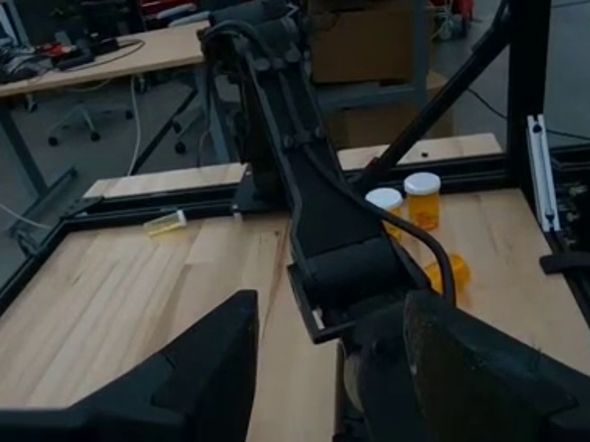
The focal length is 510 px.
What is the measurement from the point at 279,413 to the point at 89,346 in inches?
10.64

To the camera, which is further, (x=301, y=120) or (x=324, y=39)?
(x=324, y=39)

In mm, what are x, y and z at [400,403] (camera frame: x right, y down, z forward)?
(50, 86, 235)

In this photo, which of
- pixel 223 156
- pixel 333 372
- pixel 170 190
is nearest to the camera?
pixel 333 372

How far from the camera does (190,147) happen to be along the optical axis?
10.320 ft

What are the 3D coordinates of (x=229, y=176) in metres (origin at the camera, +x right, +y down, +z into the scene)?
(-0.118, -0.079, 0.906)

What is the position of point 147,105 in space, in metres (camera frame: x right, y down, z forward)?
(-1.153, -0.902, 3.922)

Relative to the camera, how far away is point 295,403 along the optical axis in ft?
1.589

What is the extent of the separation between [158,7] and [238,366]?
4006mm

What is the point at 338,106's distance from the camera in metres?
2.355

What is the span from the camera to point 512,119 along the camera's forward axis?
67.7cm

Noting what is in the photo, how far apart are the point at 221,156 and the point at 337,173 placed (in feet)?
7.560

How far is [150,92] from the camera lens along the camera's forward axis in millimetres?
4182

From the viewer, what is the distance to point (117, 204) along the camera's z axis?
2.914 ft

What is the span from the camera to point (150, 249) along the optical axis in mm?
769

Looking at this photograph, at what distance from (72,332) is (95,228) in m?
0.261

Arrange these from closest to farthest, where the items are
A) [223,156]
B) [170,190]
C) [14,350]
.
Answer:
1. [14,350]
2. [170,190]
3. [223,156]

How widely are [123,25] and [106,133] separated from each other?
74.7cm

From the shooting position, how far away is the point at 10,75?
2316 mm

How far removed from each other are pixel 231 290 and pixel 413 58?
1.996m

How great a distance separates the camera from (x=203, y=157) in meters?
2.977

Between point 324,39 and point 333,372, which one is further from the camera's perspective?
point 324,39

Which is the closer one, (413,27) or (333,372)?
(333,372)
